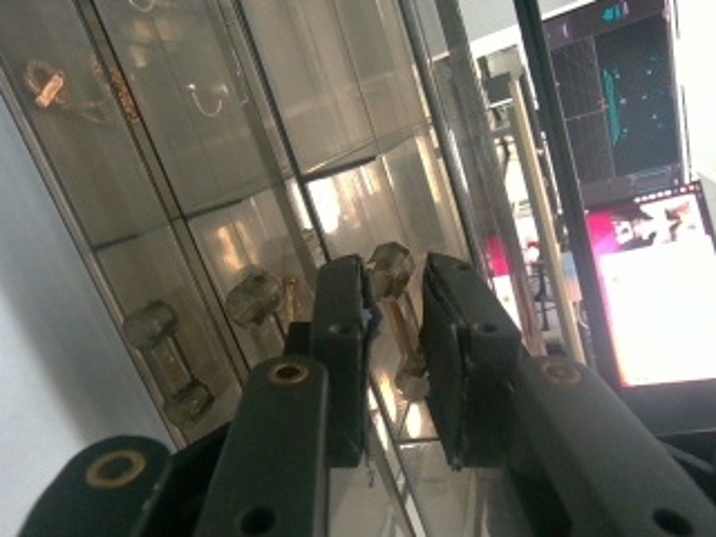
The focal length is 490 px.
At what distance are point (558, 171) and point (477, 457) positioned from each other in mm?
1042

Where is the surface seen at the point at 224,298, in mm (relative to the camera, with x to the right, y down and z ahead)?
(-32, 7, 118)

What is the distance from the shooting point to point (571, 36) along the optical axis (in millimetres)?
1426

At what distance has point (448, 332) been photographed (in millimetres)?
81

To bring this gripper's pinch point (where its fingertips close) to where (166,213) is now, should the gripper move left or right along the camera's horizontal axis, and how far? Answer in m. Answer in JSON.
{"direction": "left", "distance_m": 0.056}

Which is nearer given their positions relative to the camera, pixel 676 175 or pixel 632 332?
pixel 676 175

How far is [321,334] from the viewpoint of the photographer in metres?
0.076

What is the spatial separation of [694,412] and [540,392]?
1877mm

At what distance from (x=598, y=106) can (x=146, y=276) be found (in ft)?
5.338

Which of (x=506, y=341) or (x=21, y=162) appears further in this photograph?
(x=21, y=162)

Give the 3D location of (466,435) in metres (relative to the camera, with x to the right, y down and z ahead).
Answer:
(0.018, 0.027, 0.079)

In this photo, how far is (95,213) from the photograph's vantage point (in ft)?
0.421

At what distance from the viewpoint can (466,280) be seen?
0.299 feet

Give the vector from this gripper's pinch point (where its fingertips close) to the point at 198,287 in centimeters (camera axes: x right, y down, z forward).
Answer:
(-4.9, -0.1, 1.4)

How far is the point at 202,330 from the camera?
0.131 metres

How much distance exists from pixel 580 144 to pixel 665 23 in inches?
14.70

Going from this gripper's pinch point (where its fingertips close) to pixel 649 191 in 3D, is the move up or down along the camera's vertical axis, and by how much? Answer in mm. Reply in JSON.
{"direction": "up", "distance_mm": 246}

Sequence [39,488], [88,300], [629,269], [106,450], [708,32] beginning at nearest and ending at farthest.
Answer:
[106,450]
[39,488]
[88,300]
[629,269]
[708,32]

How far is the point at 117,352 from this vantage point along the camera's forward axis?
0.463 feet

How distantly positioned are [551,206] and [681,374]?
77.3cm

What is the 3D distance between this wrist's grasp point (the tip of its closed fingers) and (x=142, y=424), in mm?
88

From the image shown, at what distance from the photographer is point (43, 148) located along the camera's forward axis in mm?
126

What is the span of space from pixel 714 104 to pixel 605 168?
210.8 centimetres

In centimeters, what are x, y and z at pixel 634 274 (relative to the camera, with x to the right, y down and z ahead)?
(89.4, 1.8, 157.6)

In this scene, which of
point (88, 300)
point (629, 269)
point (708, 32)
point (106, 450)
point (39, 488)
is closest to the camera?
point (106, 450)

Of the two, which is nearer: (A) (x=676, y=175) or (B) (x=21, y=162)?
(B) (x=21, y=162)

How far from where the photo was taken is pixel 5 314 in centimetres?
11.5
